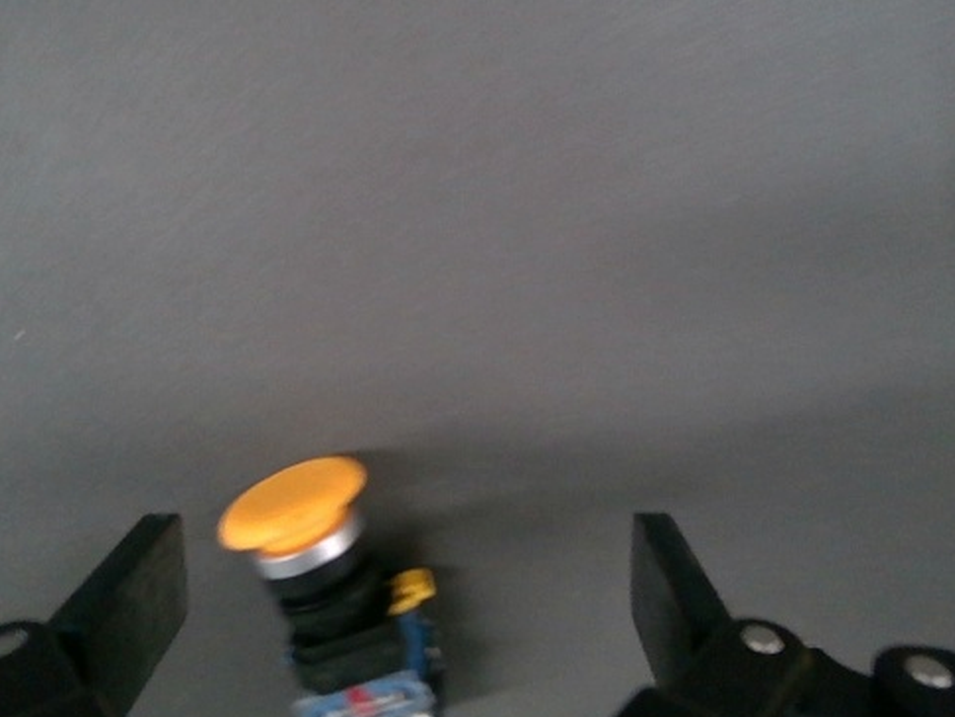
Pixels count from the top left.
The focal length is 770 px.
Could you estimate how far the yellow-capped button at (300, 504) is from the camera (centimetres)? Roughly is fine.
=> 20
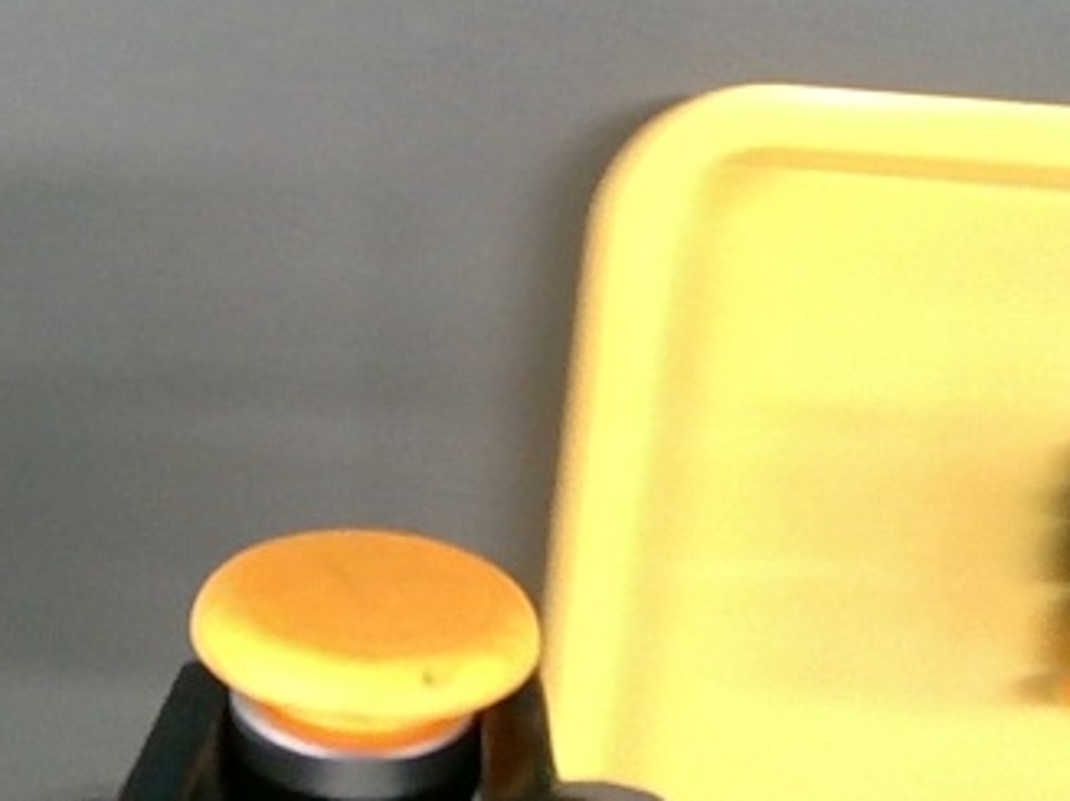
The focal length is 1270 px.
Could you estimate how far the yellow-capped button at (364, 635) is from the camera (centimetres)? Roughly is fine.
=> 14
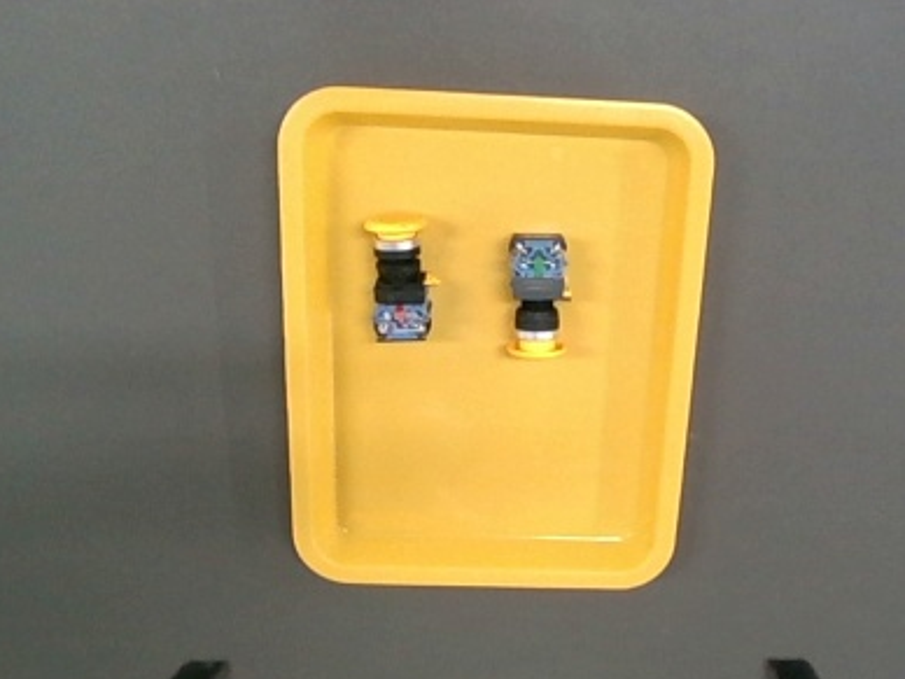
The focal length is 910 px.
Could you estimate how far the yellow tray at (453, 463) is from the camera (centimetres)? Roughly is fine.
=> 64
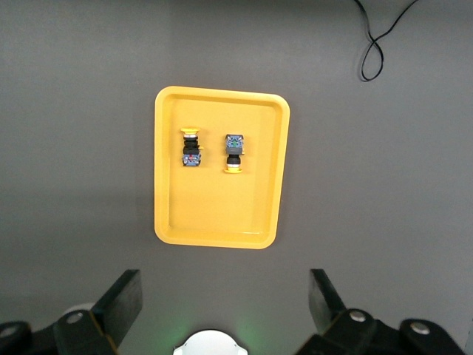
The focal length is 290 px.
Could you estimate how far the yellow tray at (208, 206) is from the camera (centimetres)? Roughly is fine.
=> 64
